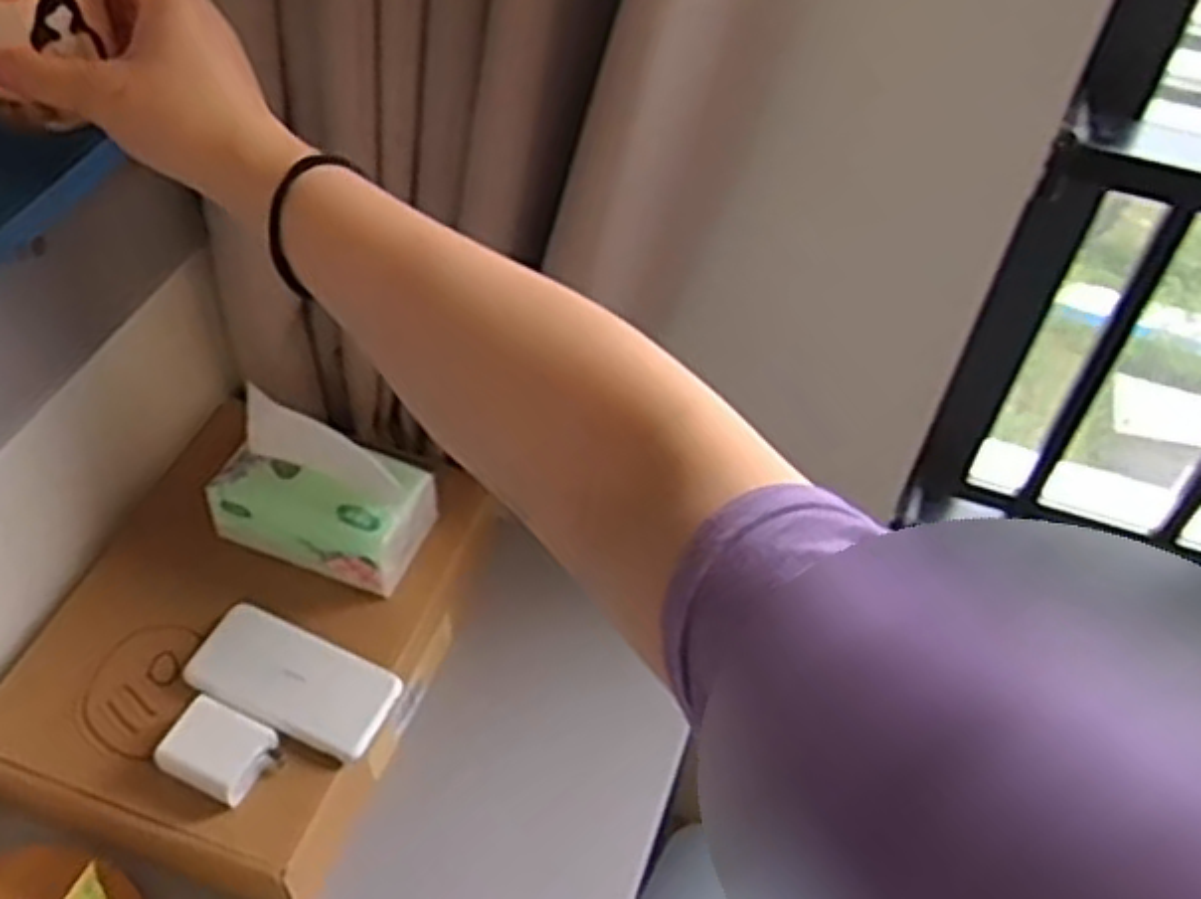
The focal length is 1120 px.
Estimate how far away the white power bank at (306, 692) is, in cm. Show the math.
Edges: (207, 638), (382, 726)
Physical span ≈ 14.0 cm
Span in the image = √((382 - 207)² + (726 - 638)²) = 196 px
Depth = focal length · physical span / span in the image = 1120 · 14.0 / 196 = 80.0 cm
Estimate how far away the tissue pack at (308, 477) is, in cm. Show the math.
Edges: (229, 459), (418, 551)
Physical span ≈ 15.8 cm
Span in the image = √((418 - 229)² + (551 - 459)²) = 210 px
Depth = focal length · physical span / span in the image = 1120 · 15.8 / 210 = 84.3 cm
